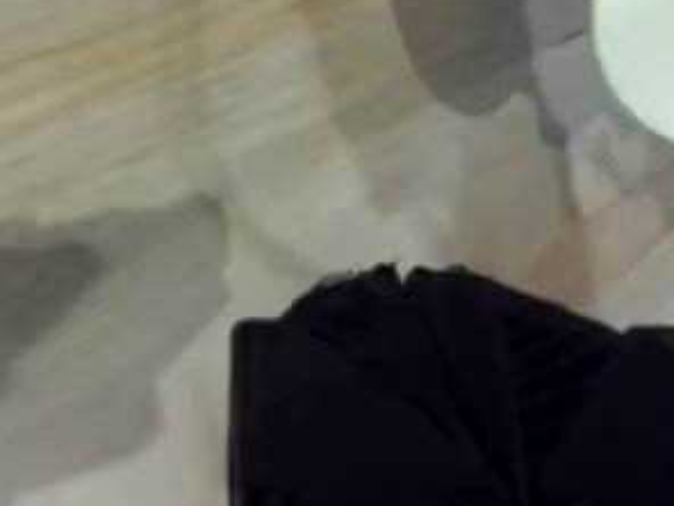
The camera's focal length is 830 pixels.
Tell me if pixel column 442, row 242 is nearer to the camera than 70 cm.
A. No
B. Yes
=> B
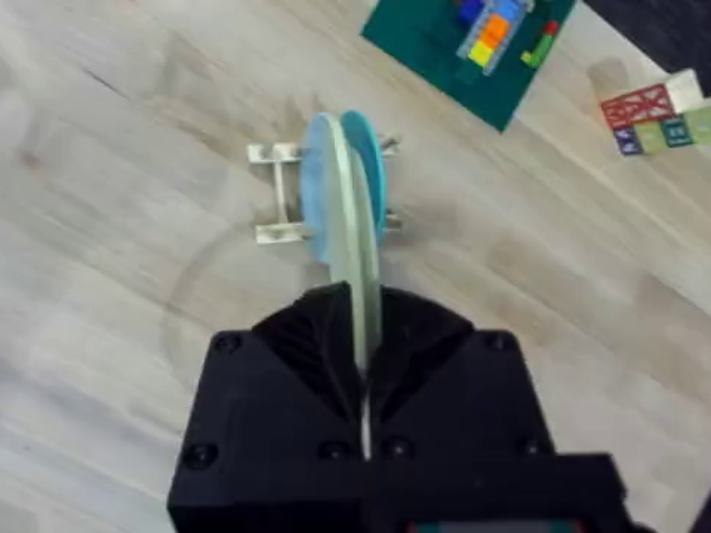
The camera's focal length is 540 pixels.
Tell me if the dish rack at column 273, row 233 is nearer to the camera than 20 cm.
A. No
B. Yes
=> A
